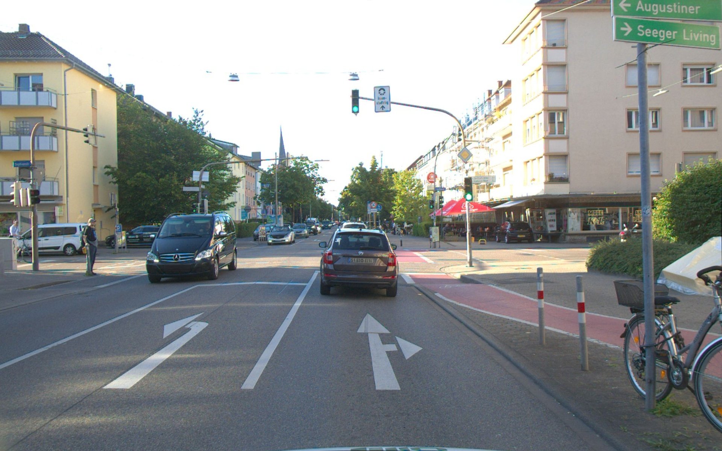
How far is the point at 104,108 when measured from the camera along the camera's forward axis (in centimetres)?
4720

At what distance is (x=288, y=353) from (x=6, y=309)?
310 inches

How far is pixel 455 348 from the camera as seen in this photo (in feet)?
25.0

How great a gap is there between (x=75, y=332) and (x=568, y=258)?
20099mm

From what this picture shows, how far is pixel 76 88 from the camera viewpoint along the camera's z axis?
42354mm

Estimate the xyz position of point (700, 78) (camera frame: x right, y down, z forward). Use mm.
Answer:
(21965, -9010, 40007)

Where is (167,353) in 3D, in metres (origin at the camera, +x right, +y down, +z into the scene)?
(-2.36, 1.48, 7.18)

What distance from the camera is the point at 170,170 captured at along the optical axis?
45.8m

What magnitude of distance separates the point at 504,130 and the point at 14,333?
153 feet

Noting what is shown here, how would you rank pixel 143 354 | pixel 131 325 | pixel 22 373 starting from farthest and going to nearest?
pixel 131 325, pixel 143 354, pixel 22 373

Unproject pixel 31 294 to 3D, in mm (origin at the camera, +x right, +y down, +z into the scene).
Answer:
(-8085, 1679, 14608)

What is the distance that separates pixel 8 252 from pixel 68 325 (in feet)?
48.5

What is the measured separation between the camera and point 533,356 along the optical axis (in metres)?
6.98

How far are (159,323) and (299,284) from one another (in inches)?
252

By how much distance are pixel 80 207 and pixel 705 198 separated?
39318 mm

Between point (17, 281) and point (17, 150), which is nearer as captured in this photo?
point (17, 281)

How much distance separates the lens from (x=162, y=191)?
44326 millimetres

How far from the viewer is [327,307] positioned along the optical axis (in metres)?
11.7

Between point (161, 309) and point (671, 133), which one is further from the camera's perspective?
point (671, 133)

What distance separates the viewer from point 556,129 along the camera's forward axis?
39494 mm

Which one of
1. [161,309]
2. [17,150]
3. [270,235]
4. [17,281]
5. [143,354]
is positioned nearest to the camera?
[143,354]

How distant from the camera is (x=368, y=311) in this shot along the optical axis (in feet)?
36.3
